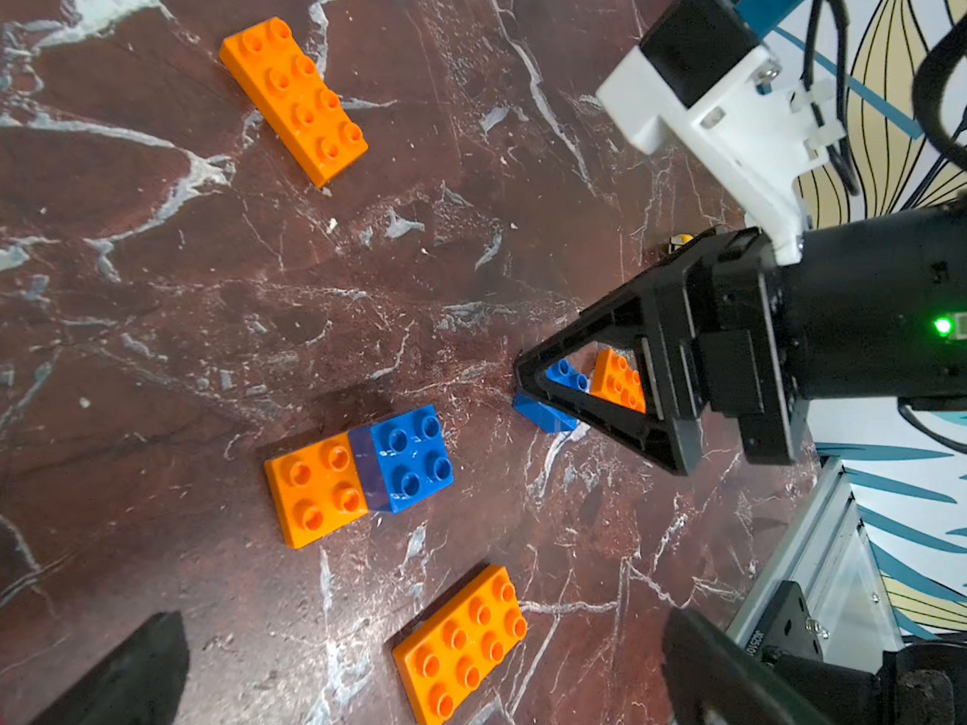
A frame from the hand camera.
Q1. Operator question: how far should I jog the arm left/right and up/down to center on the orange brick at (270, 67)? Use a full sentence.
A1. The gripper is lined up with the orange brick at (270, 67) once it moves 64 mm to the left and 95 mm up.

Q2. How far in front of the end effector tip, along its axis, is the orange brick at (270, 67)? Use a full sentence.
A2. In the pointing direction, the distance still to close between the jaws and the orange brick at (270, 67) is 177 mm.

